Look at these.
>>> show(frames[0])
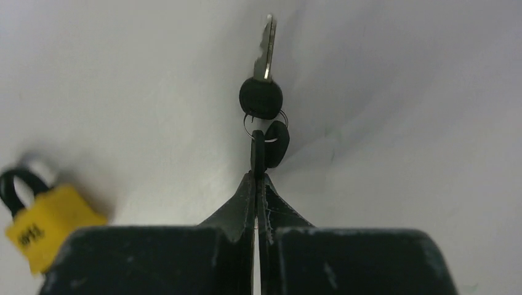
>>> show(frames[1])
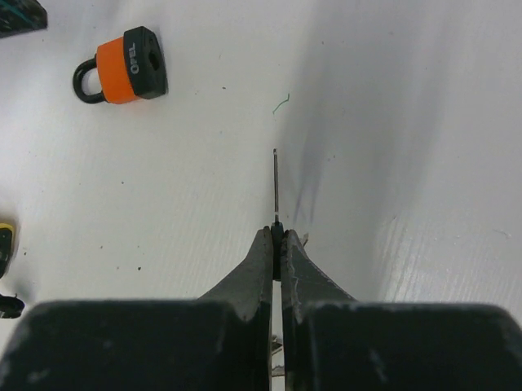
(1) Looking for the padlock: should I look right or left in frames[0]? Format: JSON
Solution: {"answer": "left"}
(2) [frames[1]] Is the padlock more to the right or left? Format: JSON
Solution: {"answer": "left"}
